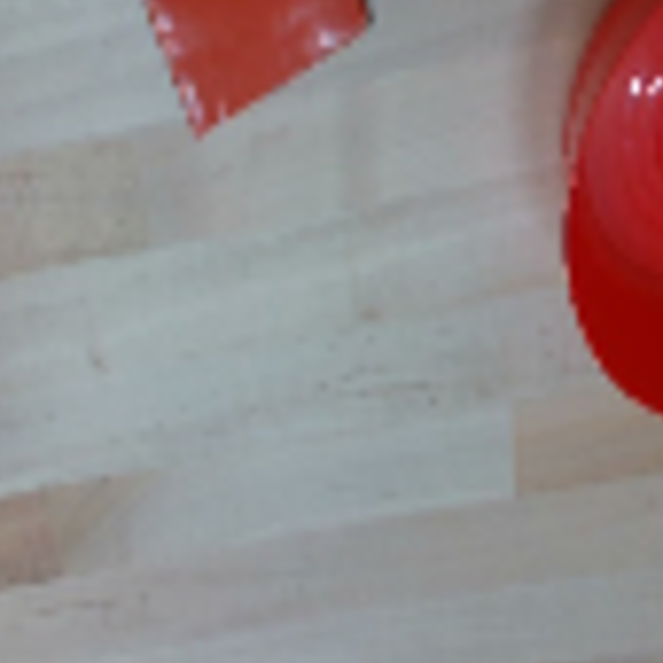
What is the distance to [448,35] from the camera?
1.109 ft

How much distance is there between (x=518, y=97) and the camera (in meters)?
0.346

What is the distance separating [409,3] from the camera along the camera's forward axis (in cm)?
33.4

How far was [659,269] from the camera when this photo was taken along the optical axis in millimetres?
362

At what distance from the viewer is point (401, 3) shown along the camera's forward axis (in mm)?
334

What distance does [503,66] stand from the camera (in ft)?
1.123

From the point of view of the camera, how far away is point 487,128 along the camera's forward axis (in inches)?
13.77

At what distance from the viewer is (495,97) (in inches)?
13.62
